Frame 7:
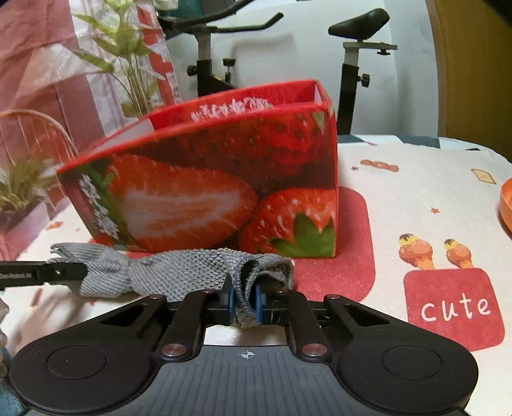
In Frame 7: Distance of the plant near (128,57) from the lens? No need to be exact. 574 millimetres
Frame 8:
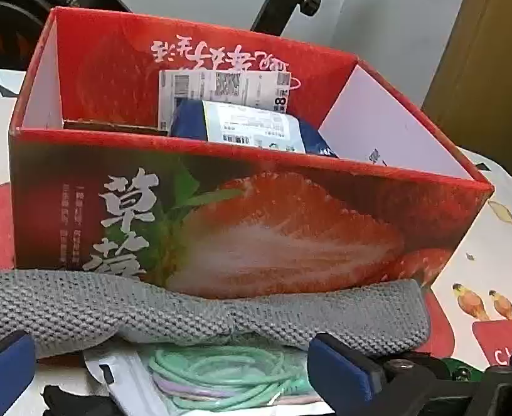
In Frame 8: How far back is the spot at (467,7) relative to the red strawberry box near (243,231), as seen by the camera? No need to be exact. 475 millimetres
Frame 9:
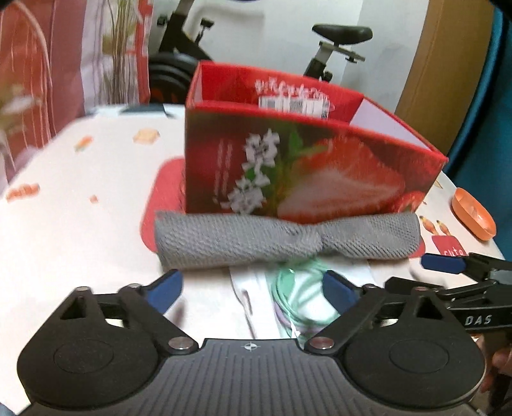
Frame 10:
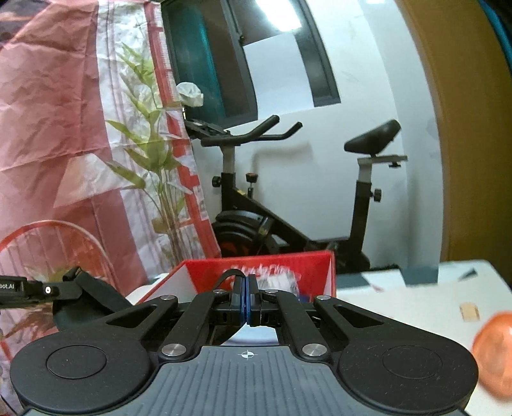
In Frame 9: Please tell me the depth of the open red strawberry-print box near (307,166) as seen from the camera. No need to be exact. 205 millimetres
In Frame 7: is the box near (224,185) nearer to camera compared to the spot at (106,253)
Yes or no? yes
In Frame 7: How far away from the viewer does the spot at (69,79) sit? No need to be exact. 416 millimetres
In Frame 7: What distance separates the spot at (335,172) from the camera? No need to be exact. 150 millimetres
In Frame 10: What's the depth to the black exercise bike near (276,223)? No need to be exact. 1040 millimetres
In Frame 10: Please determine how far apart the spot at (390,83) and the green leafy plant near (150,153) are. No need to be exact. 1117 millimetres
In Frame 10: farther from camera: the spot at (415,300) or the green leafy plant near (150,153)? the green leafy plant near (150,153)
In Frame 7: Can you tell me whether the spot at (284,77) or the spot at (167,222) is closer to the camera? the spot at (167,222)
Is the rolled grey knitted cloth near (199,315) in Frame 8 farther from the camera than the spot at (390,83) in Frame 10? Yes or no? no
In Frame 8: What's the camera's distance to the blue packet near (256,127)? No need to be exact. 420 millimetres
